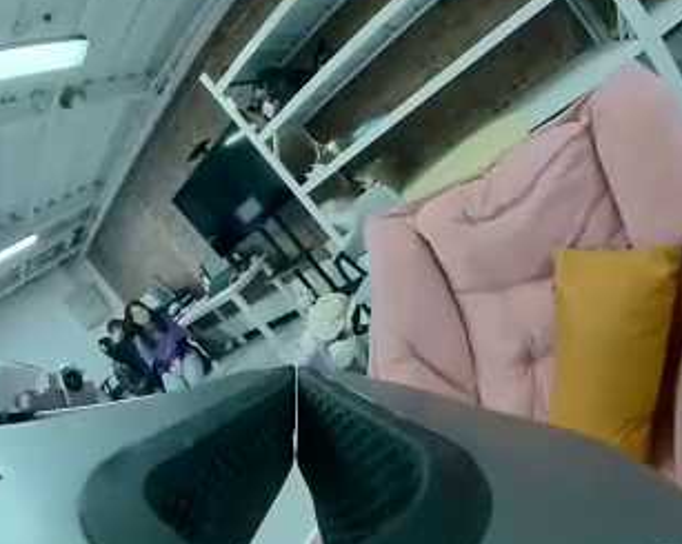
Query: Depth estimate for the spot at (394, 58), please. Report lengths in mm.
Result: 1905
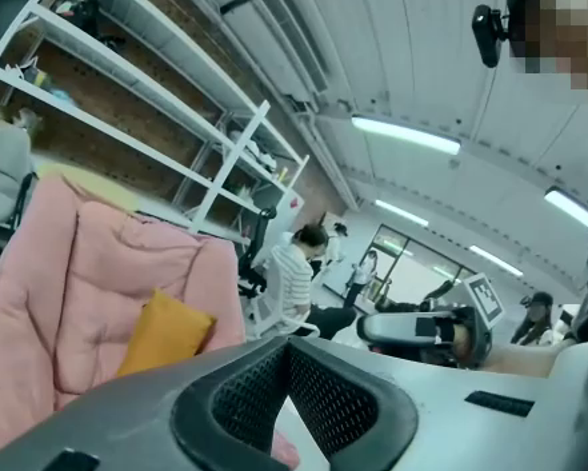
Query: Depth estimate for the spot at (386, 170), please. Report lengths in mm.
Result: 3542
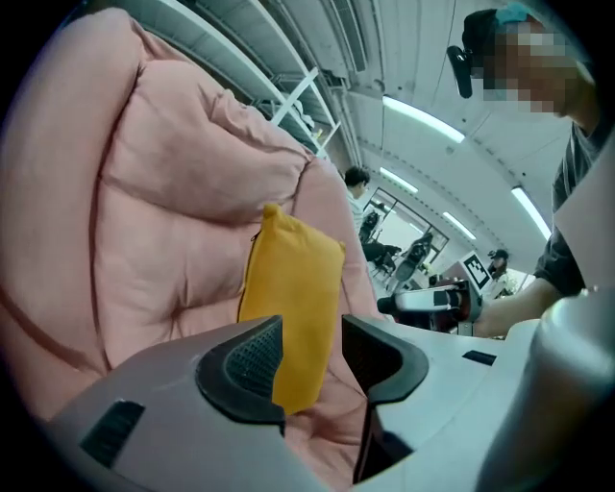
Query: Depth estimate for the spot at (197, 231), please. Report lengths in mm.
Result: 179
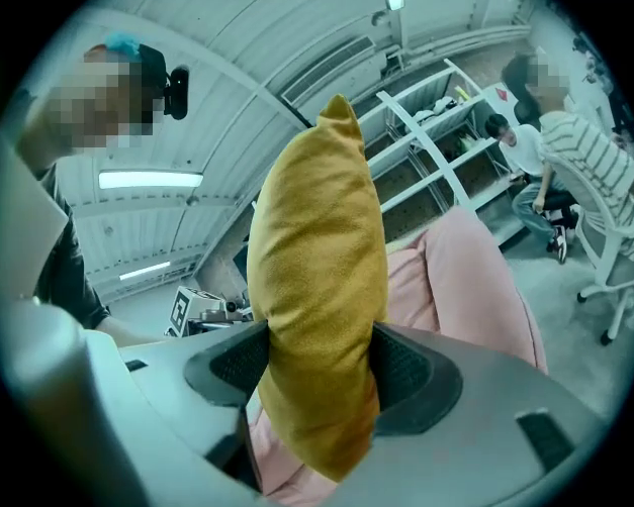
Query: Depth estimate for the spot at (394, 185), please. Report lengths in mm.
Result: 1709
